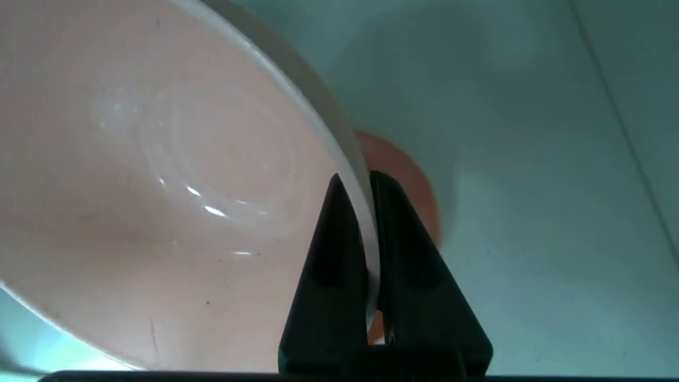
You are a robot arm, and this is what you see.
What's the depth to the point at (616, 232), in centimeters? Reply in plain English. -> Along the camera's viewing axis, the point at (616, 232) is 23.2 centimeters out.
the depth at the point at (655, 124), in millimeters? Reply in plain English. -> The point at (655, 124) appears at a camera distance of 209 millimeters.
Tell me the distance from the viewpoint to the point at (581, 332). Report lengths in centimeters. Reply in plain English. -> Seen from the camera, the point at (581, 332) lies at a depth of 20.0 centimeters.
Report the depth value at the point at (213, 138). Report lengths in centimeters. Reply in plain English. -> The point at (213, 138) sits 14.2 centimeters from the camera.
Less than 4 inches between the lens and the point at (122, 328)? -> No.
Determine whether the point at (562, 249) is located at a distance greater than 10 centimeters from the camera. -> Yes.
